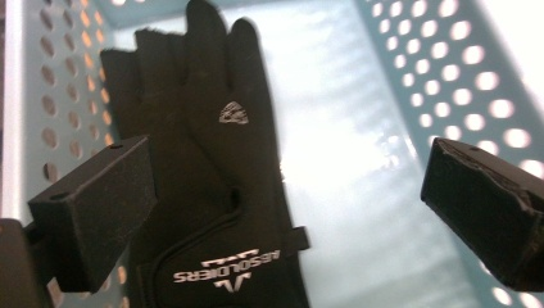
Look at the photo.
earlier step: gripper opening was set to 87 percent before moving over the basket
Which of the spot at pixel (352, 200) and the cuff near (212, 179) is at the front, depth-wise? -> the cuff near (212, 179)
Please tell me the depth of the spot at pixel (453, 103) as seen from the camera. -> ~15.5 centimetres
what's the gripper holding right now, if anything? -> nothing, it's empty
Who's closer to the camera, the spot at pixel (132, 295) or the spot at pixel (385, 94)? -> the spot at pixel (132, 295)
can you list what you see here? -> a glove, a perforated basket and the gripper's fingers
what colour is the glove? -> black
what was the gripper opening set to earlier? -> it was set to 87 percent.
